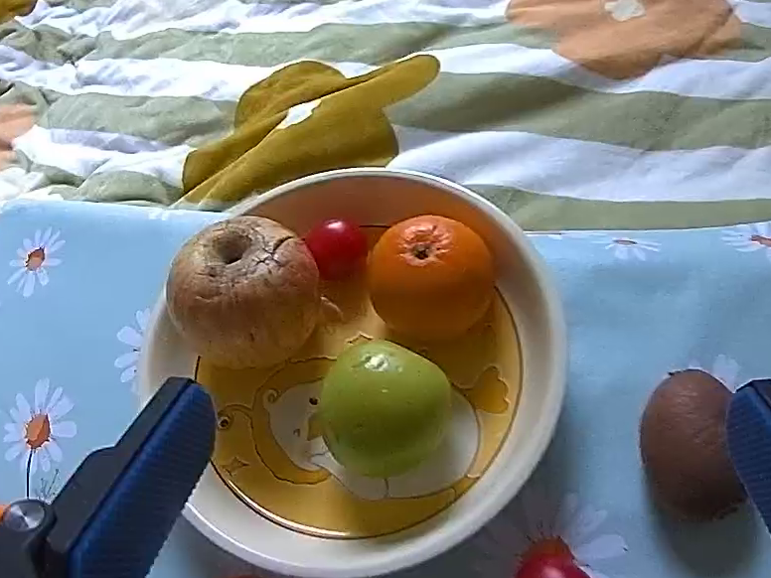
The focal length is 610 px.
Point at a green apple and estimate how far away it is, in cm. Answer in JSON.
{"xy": [384, 397], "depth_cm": 22.0}
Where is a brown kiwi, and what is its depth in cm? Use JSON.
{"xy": [693, 474], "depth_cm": 21.0}
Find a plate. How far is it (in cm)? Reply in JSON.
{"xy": [273, 497], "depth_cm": 24.3}
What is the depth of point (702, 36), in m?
0.666
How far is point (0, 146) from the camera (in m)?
0.721
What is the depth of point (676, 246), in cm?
31.4
